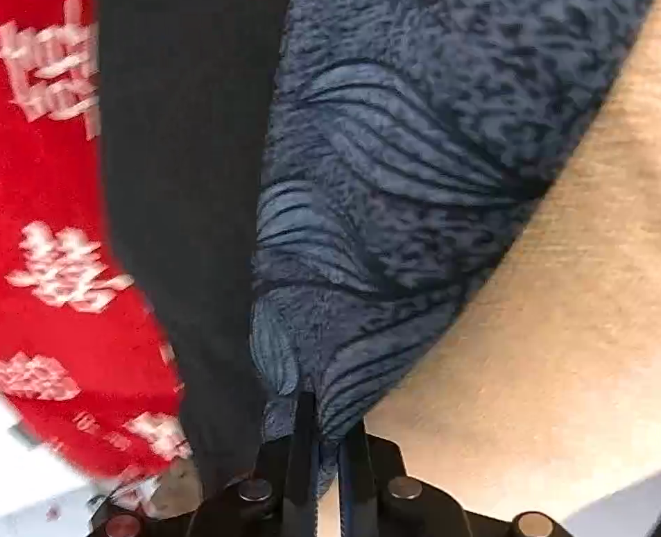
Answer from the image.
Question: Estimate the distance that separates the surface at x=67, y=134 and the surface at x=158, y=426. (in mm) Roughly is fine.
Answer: 838 millimeters

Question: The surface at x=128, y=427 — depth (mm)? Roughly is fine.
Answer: 968 millimeters

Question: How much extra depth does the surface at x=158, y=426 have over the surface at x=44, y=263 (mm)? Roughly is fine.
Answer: 485 millimeters

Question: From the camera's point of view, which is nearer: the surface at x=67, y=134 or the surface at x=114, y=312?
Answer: the surface at x=67, y=134

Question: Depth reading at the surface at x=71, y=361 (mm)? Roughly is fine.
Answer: 696 millimeters

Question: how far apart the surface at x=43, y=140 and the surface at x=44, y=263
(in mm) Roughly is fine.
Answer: 206 millimeters

